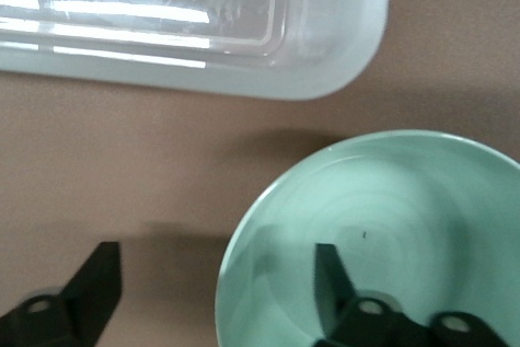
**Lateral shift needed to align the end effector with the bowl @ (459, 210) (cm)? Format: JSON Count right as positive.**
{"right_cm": 9.7}

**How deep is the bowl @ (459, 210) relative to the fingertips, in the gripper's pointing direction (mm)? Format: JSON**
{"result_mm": 8}

